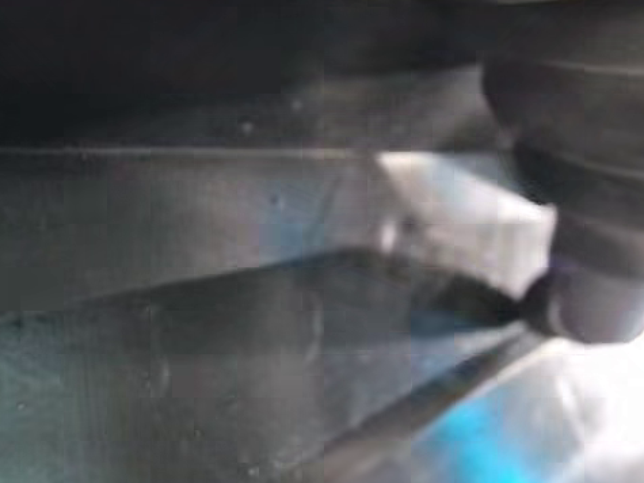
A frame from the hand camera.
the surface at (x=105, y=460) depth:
10.5 cm.
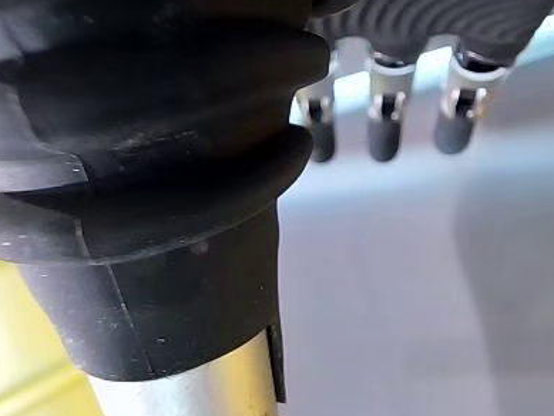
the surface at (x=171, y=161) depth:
6.4 cm.
